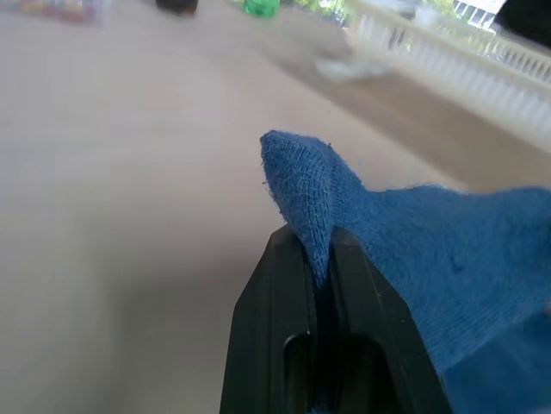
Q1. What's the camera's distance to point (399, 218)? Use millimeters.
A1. 116

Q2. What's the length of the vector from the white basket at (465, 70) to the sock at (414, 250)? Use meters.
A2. 0.253

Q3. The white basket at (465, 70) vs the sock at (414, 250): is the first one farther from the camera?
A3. Yes

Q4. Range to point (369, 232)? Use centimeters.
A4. 10.7

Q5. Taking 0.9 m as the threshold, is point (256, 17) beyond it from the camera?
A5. No

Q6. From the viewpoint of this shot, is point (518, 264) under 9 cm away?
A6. No

